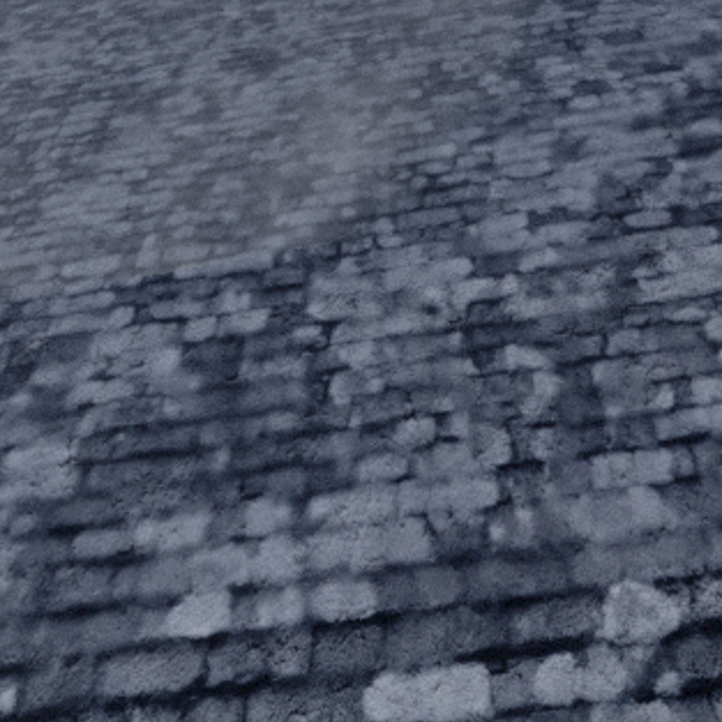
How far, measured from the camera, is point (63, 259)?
5.26 meters

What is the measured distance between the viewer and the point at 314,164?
532 centimetres

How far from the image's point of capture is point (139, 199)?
217 inches

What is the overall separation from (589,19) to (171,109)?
3.49m

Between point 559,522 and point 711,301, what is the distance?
1.61 meters

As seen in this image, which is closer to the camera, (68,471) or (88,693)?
(88,693)

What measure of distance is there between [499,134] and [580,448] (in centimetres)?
251

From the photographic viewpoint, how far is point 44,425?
448cm

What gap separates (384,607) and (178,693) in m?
0.97

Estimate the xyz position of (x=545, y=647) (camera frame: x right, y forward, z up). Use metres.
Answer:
(0.82, 3.22, -1.25)

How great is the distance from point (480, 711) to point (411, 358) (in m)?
1.84

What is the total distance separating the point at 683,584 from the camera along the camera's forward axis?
3217 mm

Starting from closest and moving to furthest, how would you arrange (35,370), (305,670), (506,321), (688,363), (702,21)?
(305,670) → (688,363) → (506,321) → (35,370) → (702,21)

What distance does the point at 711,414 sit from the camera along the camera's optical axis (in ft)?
11.9

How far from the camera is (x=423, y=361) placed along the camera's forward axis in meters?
4.18

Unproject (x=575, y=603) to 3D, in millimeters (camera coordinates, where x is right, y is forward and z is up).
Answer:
(982, 3284, -1085)

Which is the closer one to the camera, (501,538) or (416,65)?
(501,538)

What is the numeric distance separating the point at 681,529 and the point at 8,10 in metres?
8.14

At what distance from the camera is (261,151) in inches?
219

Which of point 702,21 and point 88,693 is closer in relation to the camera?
point 88,693

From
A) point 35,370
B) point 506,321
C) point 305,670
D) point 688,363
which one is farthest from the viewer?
point 35,370

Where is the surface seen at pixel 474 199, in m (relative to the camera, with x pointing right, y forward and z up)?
(0.77, 4.81, 1.08)

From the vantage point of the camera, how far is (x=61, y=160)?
6.02m
